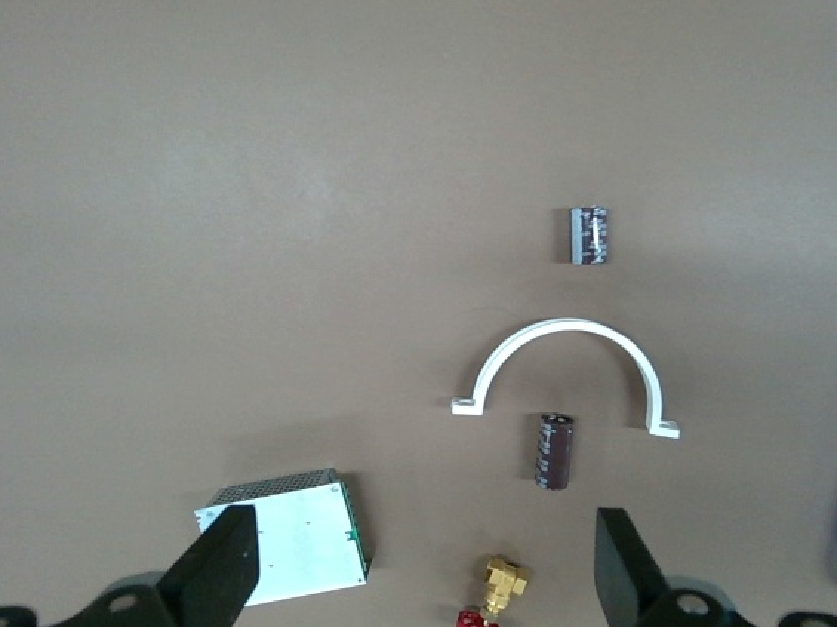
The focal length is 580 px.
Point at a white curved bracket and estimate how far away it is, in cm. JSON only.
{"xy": [462, 405], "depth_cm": 49.2}
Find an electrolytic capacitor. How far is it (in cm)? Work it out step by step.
Position in the image: (587, 220)
Opposite edges: (588, 206), (588, 264)
Size in pixels = 264 - 206 = 58 px
Actual size: about 4.7 cm
Depth = focal length * actual size / size in pixels = 580 * 4.7 / 58 = 47.0 cm
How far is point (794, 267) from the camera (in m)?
0.499
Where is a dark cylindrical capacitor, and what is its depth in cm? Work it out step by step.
Position in the image: (554, 445)
Opposite edges: (550, 488), (558, 414)
Size in pixels = sqrt((558 - 550)^2 + (488 - 414)^2) = 74 px
Actual size: about 6.5 cm
Depth = focal length * actual size / size in pixels = 580 * 6.5 / 74 = 50.9 cm
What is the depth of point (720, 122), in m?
0.480
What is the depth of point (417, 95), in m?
0.475
